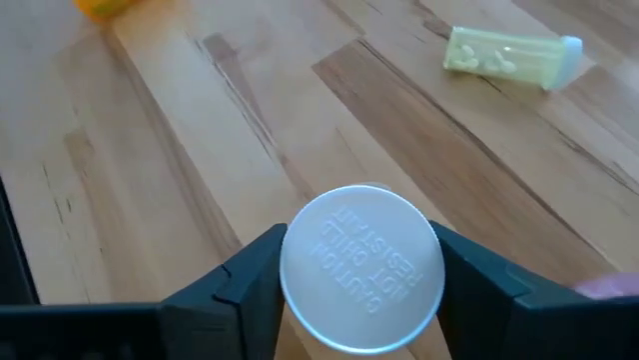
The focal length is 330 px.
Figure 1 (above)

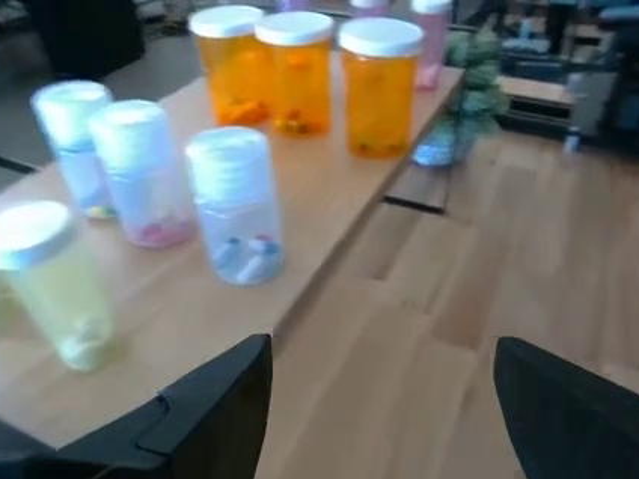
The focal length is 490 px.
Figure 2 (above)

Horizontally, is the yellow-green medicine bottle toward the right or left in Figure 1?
right
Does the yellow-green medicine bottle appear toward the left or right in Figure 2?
left
